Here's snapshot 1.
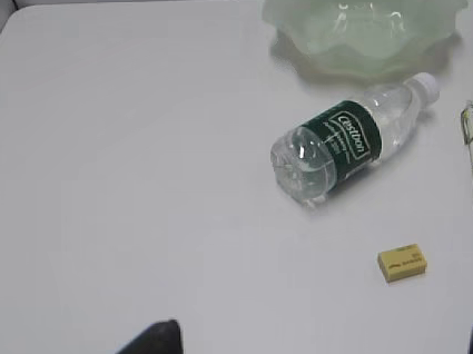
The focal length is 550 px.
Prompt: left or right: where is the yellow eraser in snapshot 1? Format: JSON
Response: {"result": "right"}

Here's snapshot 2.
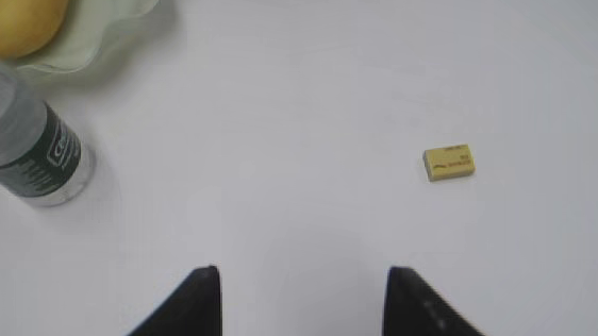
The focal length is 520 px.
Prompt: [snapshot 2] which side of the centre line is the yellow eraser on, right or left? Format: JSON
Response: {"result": "right"}

